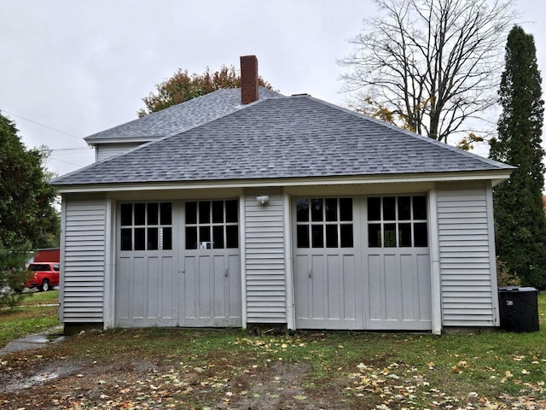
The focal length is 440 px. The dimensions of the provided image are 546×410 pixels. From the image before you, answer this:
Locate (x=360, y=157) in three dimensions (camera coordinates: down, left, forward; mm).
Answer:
(-779, -1438, 7234)

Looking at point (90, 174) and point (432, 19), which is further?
point (432, 19)

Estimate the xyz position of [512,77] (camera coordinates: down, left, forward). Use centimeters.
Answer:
(-471, -884, 1625)

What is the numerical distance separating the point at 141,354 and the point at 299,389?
2.49 meters

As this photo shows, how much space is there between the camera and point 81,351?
615 cm

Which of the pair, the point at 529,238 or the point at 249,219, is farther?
the point at 529,238

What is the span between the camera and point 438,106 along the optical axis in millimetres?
19672

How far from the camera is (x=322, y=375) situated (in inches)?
190

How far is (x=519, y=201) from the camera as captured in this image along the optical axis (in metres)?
15.4

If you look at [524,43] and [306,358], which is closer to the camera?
[306,358]

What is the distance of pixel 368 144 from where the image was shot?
759cm

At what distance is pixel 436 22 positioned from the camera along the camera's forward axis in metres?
20.0

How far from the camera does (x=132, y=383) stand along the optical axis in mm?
4609

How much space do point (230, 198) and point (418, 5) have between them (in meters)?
17.2

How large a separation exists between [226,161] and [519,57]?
1386 centimetres

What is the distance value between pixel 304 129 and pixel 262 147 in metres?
0.96

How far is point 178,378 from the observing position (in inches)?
187

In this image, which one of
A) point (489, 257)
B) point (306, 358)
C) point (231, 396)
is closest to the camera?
point (231, 396)

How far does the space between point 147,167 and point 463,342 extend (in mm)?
5663

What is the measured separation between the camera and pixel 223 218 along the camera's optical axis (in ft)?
24.7

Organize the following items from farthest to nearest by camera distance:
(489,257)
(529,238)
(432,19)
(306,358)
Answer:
(432,19) → (529,238) → (489,257) → (306,358)

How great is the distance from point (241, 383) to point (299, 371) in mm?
750

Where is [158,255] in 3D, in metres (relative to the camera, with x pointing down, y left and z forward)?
(0.87, 1.97, 7.55)
